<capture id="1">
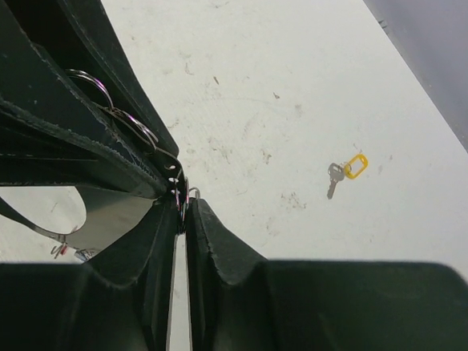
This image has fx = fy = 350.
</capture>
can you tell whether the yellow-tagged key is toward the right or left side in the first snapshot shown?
right
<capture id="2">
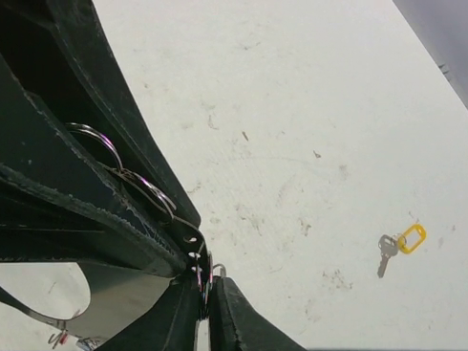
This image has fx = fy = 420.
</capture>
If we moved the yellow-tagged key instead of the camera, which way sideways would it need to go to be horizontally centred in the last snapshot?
left
